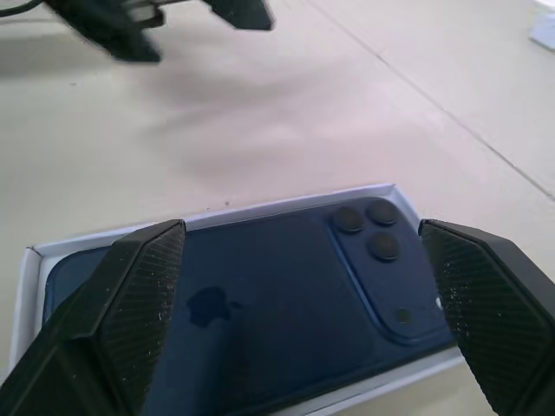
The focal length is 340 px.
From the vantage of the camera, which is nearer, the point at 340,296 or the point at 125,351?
the point at 125,351

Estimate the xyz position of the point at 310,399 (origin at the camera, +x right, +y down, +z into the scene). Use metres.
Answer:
(0.014, 0.072, 0.128)

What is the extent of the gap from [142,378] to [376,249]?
13.1cm

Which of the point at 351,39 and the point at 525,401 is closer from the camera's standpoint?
the point at 525,401

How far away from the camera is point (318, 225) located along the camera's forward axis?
182 millimetres

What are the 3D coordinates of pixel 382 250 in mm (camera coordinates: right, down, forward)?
(56, 22, 172)

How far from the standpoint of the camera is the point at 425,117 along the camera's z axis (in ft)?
0.96

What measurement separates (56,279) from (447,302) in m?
0.15

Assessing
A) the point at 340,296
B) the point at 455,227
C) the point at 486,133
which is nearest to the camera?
the point at 455,227

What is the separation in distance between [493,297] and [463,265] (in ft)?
0.04

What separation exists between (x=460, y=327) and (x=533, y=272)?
22mm

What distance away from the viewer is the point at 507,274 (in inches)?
2.56

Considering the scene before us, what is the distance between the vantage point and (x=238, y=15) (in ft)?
0.66

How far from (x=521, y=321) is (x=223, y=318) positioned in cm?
10.5

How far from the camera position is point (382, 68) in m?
0.34

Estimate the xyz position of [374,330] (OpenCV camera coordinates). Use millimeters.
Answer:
(43, 53, 146)

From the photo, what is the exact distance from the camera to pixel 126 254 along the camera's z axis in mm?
71

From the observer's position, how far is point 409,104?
304 mm

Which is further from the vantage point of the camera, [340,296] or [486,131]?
[486,131]

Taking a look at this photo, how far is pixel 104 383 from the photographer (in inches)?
2.31

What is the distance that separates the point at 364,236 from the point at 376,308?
41 mm

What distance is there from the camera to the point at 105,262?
0.07 m

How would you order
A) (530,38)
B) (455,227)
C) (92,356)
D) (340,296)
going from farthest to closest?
(530,38)
(340,296)
(455,227)
(92,356)
